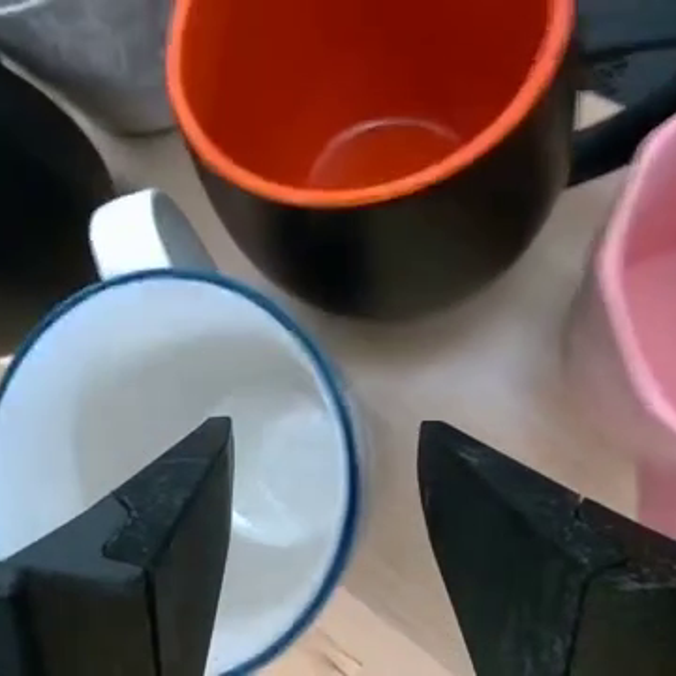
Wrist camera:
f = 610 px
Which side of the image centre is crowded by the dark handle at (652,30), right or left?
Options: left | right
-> right
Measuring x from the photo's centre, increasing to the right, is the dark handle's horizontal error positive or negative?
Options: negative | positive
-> positive
